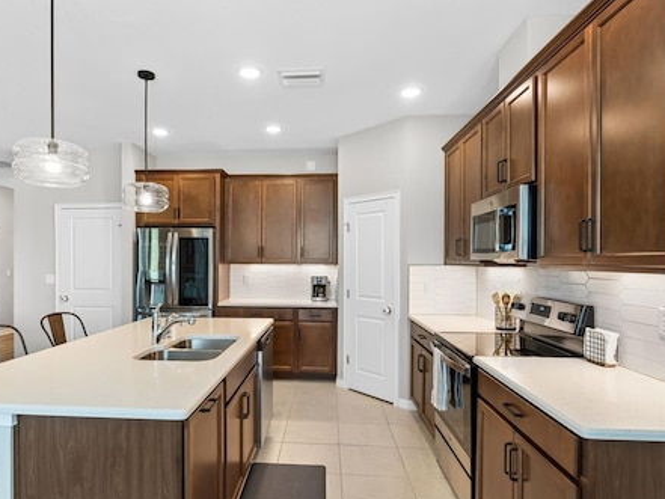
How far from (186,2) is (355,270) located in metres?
3.01

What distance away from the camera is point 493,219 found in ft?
8.79

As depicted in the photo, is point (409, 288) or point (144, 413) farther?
point (409, 288)

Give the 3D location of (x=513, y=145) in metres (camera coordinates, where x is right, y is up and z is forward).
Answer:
(1.02, 0.59, 2.54)

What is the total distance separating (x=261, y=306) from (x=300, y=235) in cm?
99

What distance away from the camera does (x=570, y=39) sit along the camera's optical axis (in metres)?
1.97

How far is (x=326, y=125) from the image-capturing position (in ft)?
14.4

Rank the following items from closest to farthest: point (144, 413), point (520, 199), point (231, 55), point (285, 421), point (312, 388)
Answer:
point (144, 413) < point (520, 199) < point (231, 55) < point (285, 421) < point (312, 388)

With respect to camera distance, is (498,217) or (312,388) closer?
(498,217)

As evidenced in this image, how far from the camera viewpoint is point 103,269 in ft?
16.2

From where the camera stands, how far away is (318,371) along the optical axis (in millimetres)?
4870

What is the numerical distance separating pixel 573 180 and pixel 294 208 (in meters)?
3.55

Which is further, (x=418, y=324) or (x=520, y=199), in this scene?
(x=418, y=324)

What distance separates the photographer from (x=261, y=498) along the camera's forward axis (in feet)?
8.07

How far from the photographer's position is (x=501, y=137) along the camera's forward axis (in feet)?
8.91

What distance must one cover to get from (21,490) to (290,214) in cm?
400

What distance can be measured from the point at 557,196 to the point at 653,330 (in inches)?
27.0

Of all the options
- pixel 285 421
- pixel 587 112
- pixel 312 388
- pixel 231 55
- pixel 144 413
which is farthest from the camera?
pixel 312 388

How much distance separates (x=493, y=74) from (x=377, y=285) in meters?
2.10

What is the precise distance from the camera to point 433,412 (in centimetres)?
316

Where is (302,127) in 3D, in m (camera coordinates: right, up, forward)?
(-0.34, 1.27, 4.43)

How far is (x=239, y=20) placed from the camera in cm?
241

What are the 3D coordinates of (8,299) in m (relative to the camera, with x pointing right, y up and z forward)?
(-6.01, -0.92, 7.21)
